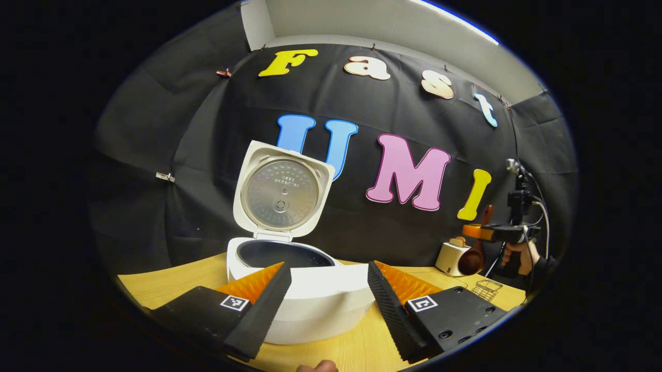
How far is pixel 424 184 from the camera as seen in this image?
0.605 metres

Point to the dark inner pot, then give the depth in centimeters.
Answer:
[282, 254], 35.3 centimeters

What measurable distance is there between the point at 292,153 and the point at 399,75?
77.2cm

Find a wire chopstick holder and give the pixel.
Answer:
(487,289)

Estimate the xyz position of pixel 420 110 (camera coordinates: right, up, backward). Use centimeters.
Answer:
(40.7, 42.3, -59.7)

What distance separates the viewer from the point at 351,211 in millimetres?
649

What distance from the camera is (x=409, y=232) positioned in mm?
655

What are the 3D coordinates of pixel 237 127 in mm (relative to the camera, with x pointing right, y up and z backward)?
(-429, 332, -618)

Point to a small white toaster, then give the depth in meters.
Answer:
(449, 257), 0.579 meters

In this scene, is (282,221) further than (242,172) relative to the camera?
Yes

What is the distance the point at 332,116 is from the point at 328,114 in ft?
0.063

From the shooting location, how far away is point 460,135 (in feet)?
1.915

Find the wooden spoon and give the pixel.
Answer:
(473,253)

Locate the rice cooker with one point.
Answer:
(305, 294)

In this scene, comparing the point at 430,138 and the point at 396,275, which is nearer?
the point at 396,275

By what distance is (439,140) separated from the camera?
59.4 cm

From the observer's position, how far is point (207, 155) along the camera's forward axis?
0.601 m

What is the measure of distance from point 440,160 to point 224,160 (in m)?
0.954

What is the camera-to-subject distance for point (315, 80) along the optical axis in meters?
0.616

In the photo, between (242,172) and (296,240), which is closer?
(242,172)

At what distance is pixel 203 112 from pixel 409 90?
3.365 ft

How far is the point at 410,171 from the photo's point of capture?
1.980 feet

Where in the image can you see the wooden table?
(170, 281)
